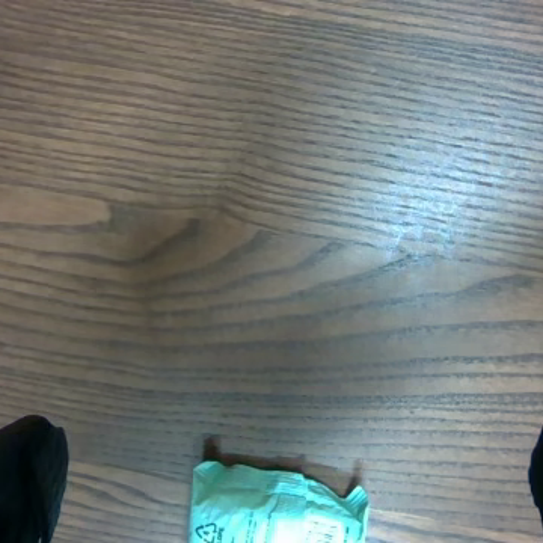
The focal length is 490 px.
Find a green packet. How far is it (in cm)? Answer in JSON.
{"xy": [257, 506], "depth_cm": 20.9}
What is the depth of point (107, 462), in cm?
22.9
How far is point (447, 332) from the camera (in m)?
0.22
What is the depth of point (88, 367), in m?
0.22
